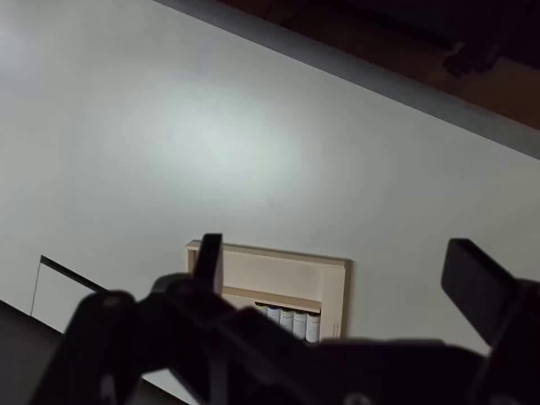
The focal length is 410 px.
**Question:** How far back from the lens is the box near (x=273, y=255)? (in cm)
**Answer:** It's roughly 72.2 cm from the lens.

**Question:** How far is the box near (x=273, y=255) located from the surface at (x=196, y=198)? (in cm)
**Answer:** approx 16.9 cm

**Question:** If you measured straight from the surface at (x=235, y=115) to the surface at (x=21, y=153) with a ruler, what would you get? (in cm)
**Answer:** Estimated: 45.0 cm.

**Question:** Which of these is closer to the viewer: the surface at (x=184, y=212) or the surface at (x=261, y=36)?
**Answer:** The surface at (x=261, y=36), by the look of it.

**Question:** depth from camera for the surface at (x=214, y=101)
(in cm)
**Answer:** The camera is 66.8 cm from the surface at (x=214, y=101).

